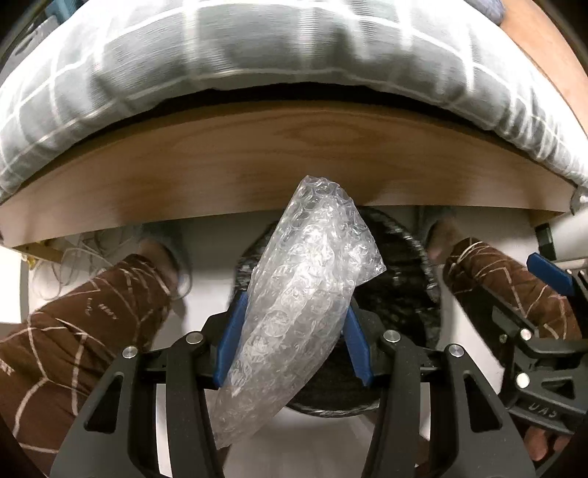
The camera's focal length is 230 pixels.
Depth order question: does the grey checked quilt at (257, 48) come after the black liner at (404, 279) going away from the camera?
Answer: No
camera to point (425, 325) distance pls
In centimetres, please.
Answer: 26.2 cm
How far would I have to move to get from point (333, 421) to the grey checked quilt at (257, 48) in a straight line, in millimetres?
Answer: 664 mm
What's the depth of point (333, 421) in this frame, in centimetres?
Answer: 43.6 cm
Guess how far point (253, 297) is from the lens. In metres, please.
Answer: 0.101 m
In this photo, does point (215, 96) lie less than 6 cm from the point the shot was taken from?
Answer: No
